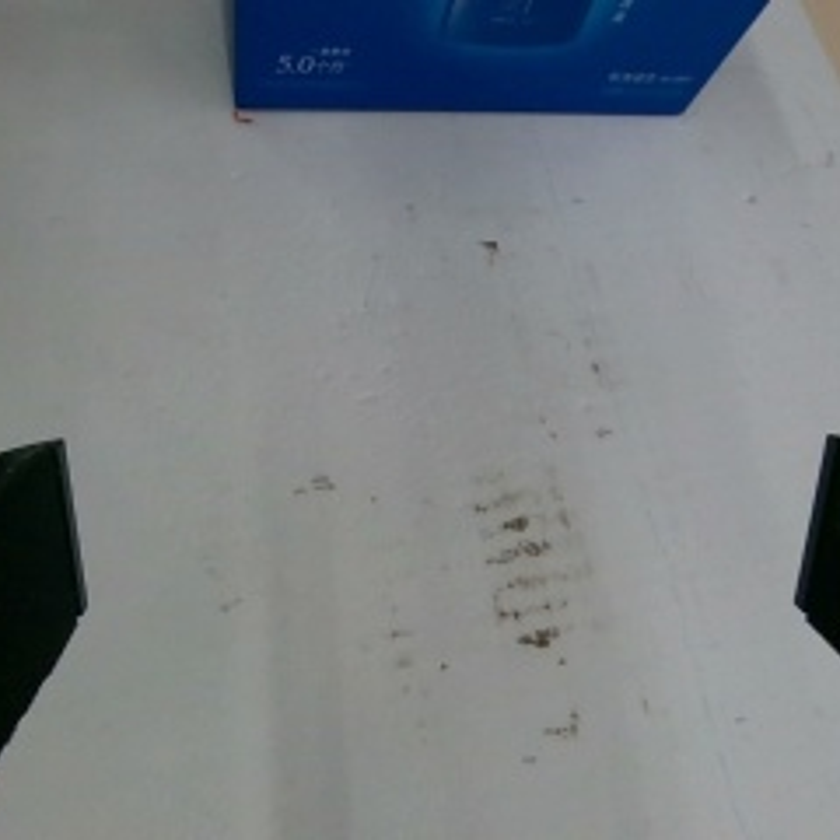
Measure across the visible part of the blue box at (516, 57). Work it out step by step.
Physical span: about 24.3 cm
Edges: (232, 57), (722, 57)
Span in the image = 722 - 232 = 490 px
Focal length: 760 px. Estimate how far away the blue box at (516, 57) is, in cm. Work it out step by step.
Depth = focal length * physical span / span in the image = 760 * 24.3 / 490 = 37.7 cm
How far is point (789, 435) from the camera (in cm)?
34.8
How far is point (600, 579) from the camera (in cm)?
30.7
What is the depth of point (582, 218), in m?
0.38
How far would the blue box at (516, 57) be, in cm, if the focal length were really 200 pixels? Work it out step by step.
Depth = focal length * physical span / span in the image = 200 * 24.3 / 490 = 9.9 cm
